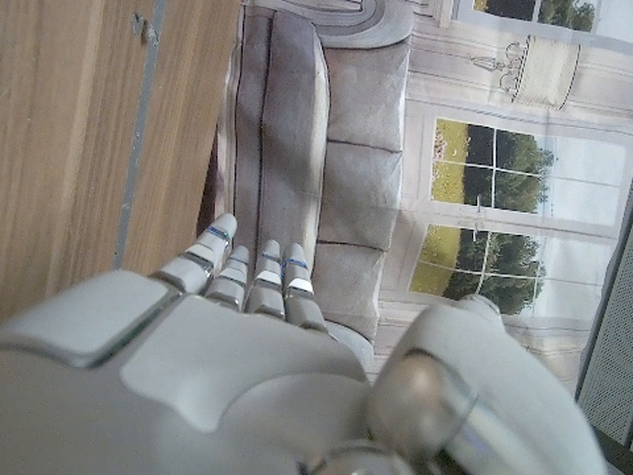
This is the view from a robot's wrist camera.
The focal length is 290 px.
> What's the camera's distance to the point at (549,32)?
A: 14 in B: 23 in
B: 23 in
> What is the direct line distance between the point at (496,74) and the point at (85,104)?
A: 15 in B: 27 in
B: 27 in
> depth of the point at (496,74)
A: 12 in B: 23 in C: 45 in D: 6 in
B: 23 in
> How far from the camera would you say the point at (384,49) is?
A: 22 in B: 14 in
A: 22 in
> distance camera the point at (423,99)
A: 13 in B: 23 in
B: 23 in
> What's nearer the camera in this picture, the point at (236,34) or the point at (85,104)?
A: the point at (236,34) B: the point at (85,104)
B: the point at (85,104)
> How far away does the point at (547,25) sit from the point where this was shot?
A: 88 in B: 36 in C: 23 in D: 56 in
C: 23 in
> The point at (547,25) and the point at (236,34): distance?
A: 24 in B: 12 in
A: 24 in
